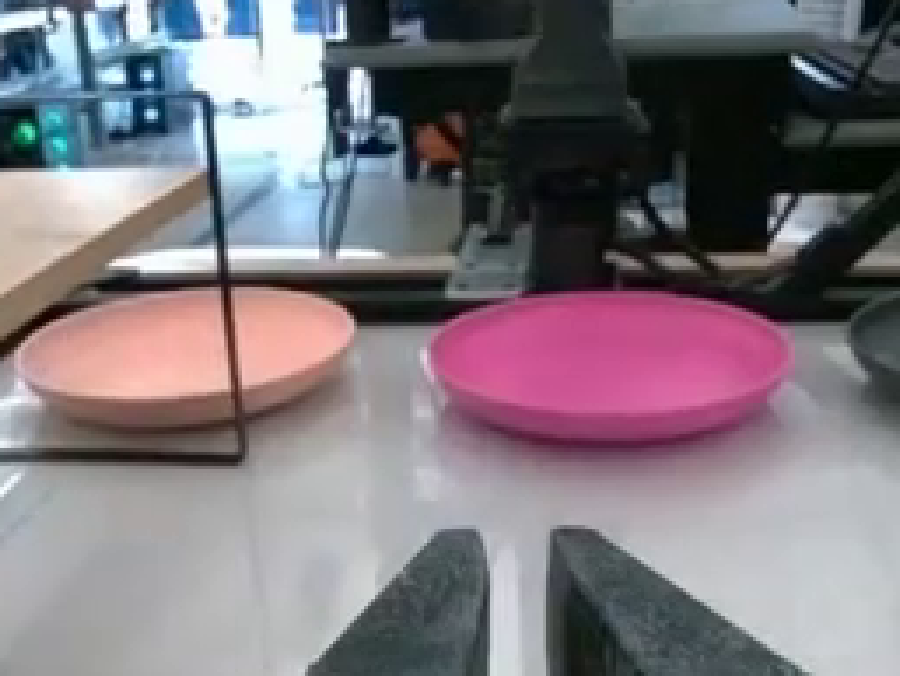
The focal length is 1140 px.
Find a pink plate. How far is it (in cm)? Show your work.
Location: (607, 369)
Edge pixels: (432, 367), (789, 367)
Apparent size = 789 - 432 = 357 px
True size ≈ 18.7 cm
Depth = focal length × true size / apparent size = 1140 × 18.7 / 357 = 59.7 cm
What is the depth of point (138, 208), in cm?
43.2
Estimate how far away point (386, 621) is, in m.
0.08
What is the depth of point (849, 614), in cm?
41.3
